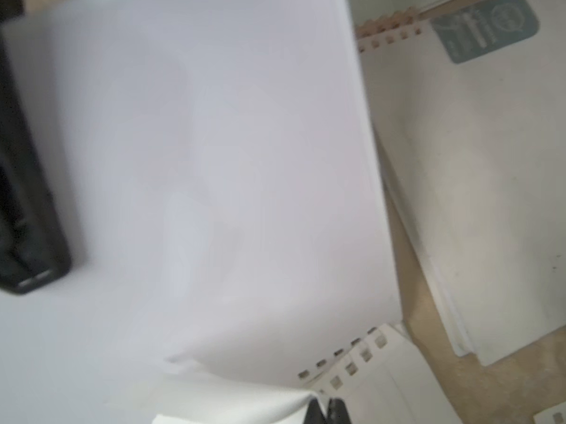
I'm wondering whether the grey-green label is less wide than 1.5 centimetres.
no

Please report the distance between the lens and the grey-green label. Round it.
20 centimetres

